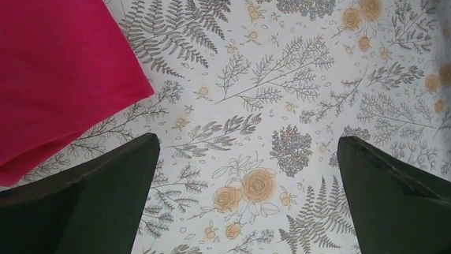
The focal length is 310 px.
TCP to the cloth at (x=71, y=71) along tool axis (cm)	11.0
gripper lateral delta to the cloth at (x=71, y=71) (cm)	15.6 left
